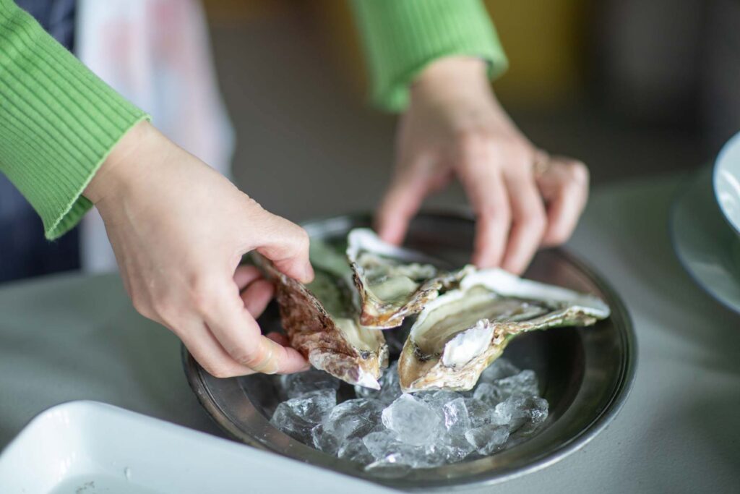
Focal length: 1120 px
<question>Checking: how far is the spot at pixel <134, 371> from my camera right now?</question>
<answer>23.9 inches</answer>
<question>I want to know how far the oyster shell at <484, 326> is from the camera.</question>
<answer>21.2 inches</answer>
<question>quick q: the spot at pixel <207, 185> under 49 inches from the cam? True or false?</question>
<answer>True</answer>
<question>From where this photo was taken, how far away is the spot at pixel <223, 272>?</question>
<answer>20.1 inches</answer>
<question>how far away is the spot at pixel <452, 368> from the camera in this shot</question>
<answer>20.7 inches</answer>
